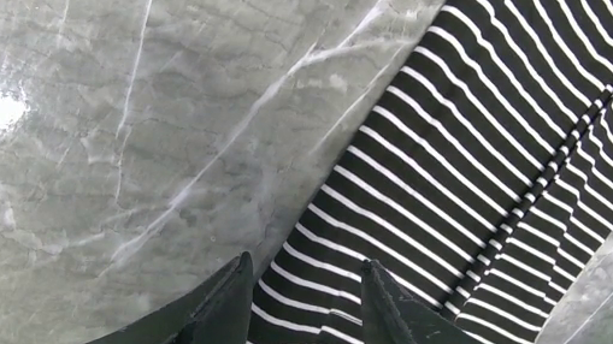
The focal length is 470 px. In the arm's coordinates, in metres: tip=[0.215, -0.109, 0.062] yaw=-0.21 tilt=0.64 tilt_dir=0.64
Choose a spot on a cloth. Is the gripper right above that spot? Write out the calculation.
Cloth: pixel (555, 83)
Where the gripper would land: (253, 207)
Error right in the image ≈ 0.153 m
Error up in the image ≈ 0.043 m
Image right, in the arm's axes = (cos(yaw), sin(yaw)) = (cos(-0.21), sin(-0.21)) = (0.978, -0.208)
Image up, in the arm's axes = (-sin(yaw), cos(yaw)) = (0.208, 0.978)
Move = error right × image right + error up × image up = 0.153 × (0.978, -0.208) + 0.043 × (0.208, 0.978) = (0.159, 0.010) m
Target = tip + move = (0.215, -0.109) + (0.159, 0.010) = (0.374, -0.099) m
Distance to move = √(0.159² + 0.010²) = 0.159 m
Lined up (within 0.02 m)? 0.159 ≥ 0.02, so no
